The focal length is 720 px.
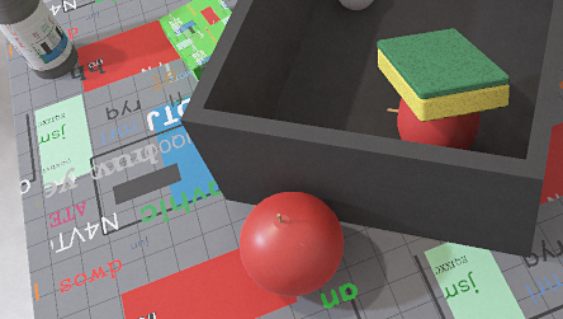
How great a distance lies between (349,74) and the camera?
67.2cm

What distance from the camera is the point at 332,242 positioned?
527 mm

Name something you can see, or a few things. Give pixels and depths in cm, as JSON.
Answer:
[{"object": "sponge", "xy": [443, 74], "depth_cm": 51.0}, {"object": "bottle", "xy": [22, 17], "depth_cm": 68.5}]

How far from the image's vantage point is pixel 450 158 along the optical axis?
18.36 inches

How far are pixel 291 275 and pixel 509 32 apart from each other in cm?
32.3

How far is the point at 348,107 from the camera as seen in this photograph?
0.652 meters

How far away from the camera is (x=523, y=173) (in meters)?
0.449

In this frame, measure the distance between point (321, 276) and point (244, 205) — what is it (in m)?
0.124

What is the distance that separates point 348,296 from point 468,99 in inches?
7.09

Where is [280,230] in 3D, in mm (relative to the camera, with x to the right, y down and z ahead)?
(0, 51, 519)

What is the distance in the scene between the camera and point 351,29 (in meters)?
0.702

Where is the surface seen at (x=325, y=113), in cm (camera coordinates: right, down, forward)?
(4.0, -4.2, 65.4)

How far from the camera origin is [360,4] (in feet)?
2.270

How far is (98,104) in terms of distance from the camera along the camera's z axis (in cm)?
72.2
